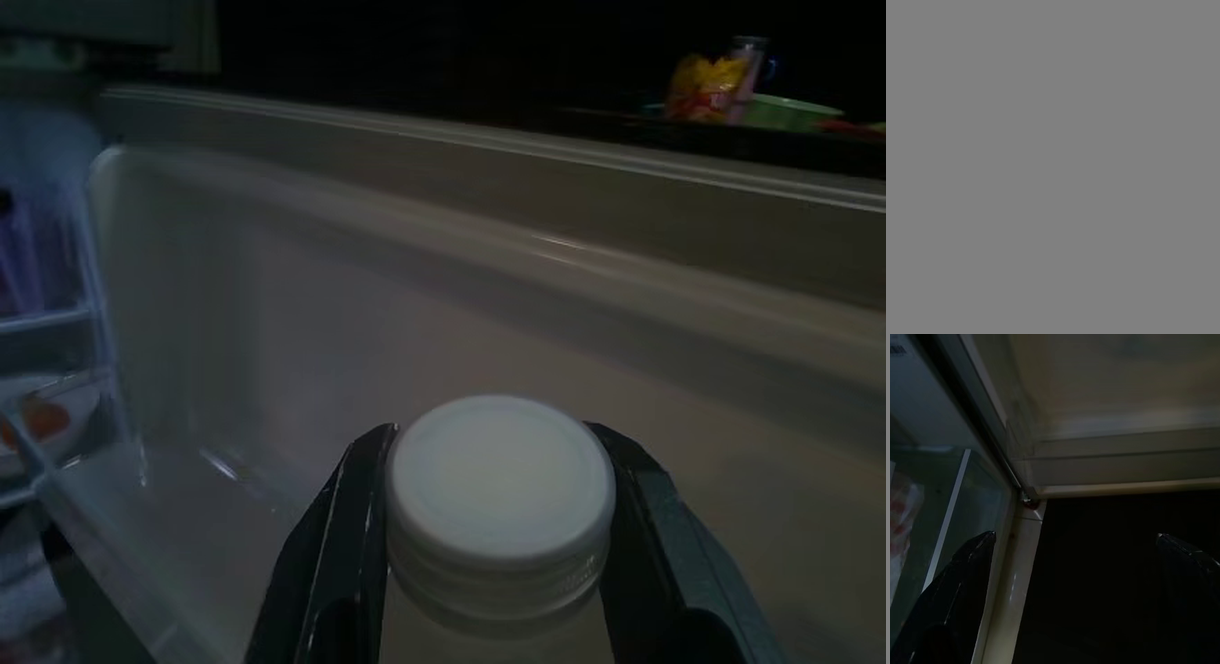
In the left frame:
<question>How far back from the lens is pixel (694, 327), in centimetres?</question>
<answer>Close to 14.1 cm.</answer>
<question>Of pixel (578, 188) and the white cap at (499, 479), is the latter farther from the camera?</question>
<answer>no</answer>
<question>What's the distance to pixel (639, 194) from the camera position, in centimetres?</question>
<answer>Its depth is about 14.1 cm.</answer>
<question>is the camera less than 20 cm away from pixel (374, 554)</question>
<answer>yes</answer>
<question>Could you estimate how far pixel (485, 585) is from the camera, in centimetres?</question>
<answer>Somewhere near 7.4 cm.</answer>
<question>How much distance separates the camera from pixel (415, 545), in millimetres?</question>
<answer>Depth: 77 mm.</answer>
